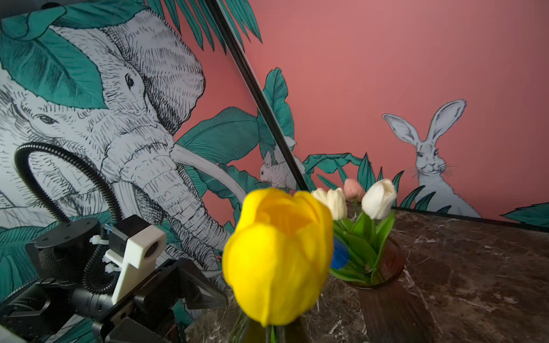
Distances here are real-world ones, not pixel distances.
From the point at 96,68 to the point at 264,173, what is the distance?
2.107ft

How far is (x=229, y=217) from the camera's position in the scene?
0.790 m

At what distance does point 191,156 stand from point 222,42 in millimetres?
446

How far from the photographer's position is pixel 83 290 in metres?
0.238

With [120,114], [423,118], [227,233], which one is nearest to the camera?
[423,118]

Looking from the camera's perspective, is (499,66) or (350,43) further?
(350,43)

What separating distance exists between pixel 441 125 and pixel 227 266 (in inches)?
22.85

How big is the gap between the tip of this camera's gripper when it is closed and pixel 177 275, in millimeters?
219

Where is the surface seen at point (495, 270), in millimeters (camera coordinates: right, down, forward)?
(442, 172, 377)

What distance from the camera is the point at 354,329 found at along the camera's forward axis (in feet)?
0.202

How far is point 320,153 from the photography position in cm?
78.5

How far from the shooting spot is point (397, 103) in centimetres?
49.4

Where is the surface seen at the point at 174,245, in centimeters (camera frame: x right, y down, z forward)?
(-34.6, 23.1, 68.2)

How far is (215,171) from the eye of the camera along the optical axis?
754 mm

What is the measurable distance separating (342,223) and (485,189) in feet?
1.461

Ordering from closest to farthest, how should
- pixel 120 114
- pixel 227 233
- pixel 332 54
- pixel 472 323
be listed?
pixel 472 323 → pixel 332 54 → pixel 120 114 → pixel 227 233

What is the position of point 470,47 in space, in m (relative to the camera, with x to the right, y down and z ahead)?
(0.372, -0.224, 0.358)

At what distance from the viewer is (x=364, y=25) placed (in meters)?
0.455

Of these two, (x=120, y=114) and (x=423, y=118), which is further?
(x=120, y=114)

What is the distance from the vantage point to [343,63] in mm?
536

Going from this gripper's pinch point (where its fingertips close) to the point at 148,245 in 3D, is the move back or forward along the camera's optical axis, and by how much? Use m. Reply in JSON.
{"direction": "forward", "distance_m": 0.102}

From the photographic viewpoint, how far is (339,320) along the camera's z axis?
0.067 m

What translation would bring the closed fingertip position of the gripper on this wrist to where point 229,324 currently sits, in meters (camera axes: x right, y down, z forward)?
(-0.130, 0.370, 0.487)

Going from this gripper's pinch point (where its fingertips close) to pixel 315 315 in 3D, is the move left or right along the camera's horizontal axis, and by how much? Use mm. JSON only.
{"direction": "right", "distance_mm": 107}

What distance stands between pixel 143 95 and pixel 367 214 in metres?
0.716

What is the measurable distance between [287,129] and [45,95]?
752mm
